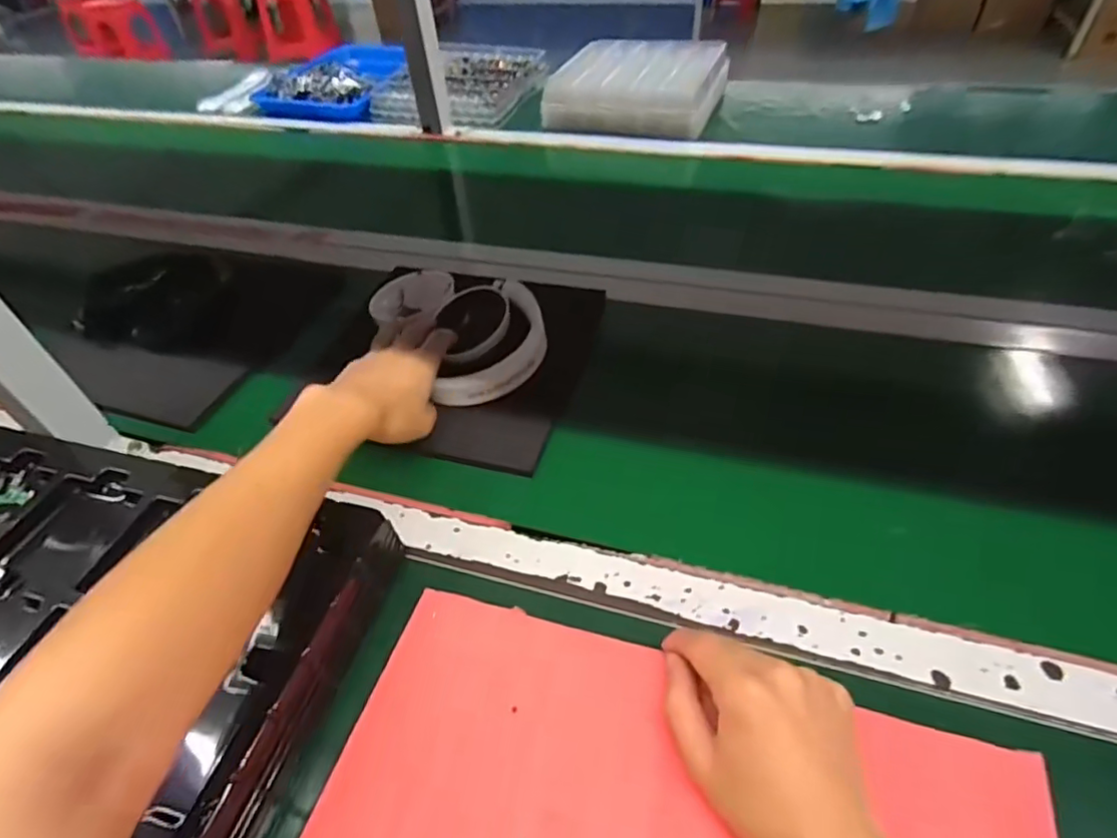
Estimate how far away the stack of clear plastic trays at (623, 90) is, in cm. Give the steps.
Edges: (543, 90), (725, 90)
Actual size ≈ 31.1 cm
Apparent size = 725 - 543 = 182 px
Focal length ≈ 600 px
Distance = focal length * actual size / apparent size = 600 * 31.1 / 182 = 102.5 cm
